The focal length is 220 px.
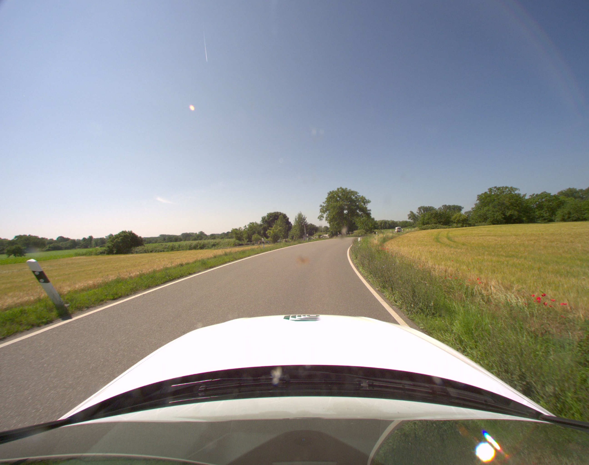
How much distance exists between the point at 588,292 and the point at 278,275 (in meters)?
8.18

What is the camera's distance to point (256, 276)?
298 inches

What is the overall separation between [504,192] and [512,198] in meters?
3.26

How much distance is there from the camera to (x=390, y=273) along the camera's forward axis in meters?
4.97

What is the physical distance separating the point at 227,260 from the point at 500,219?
91.1 meters

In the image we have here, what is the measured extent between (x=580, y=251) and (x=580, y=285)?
1009 cm

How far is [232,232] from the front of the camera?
73.9m

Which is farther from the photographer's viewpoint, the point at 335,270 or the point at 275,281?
the point at 335,270

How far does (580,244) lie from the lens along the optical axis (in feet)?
49.1

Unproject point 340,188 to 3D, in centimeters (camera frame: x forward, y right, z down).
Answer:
(5002, 961, -956)

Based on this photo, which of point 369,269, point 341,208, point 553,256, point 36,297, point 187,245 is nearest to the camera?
point 369,269

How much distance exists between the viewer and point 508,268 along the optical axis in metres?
9.14

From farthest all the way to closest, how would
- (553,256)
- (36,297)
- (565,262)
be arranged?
(553,256) → (565,262) → (36,297)

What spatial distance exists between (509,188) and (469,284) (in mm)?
94137

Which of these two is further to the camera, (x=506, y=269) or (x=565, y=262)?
(x=565, y=262)

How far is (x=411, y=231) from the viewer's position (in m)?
57.4

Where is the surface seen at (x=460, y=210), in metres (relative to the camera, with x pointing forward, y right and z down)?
(73.60, 54.25, -6.91)

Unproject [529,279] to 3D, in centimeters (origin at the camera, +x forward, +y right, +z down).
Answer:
(676, 709, 146)

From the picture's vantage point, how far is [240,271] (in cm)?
859

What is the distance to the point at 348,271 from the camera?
8319 millimetres

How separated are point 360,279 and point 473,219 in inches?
3734

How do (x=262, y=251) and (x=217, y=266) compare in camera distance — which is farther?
(x=262, y=251)

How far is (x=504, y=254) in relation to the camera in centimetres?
1282
